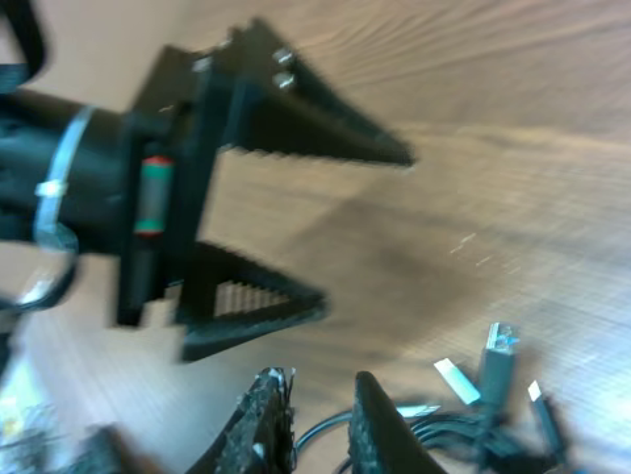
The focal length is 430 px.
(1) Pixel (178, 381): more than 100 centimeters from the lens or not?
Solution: Nope
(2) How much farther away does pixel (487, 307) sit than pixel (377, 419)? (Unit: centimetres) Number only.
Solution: 18
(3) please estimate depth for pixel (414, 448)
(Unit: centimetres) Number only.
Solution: 6
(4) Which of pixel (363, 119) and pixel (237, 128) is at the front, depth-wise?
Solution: pixel (237, 128)
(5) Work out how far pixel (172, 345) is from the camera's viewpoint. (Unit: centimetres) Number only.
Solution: 44
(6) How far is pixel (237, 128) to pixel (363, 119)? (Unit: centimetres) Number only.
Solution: 6
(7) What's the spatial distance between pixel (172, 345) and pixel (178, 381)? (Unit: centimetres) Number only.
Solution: 4
